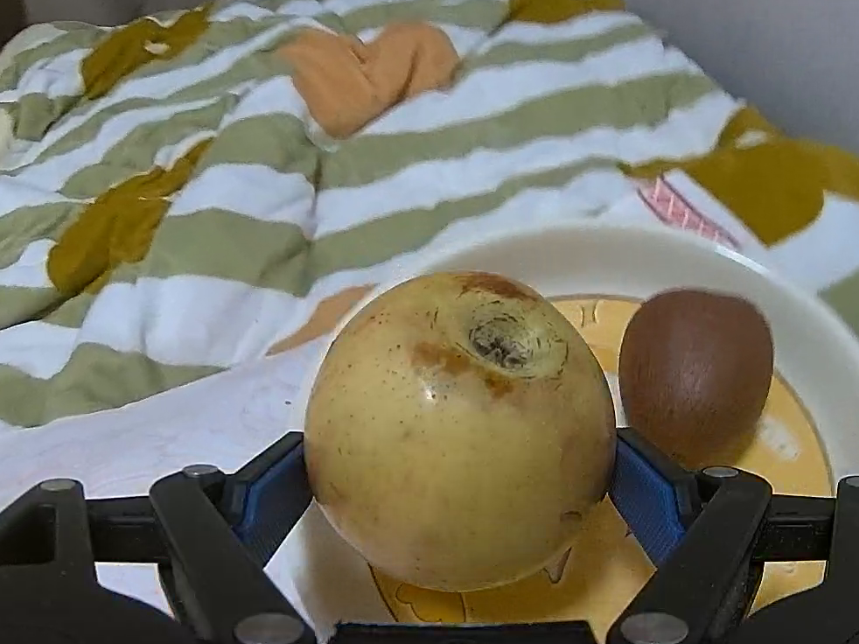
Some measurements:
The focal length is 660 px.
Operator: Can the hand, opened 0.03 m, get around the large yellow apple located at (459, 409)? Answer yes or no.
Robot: no
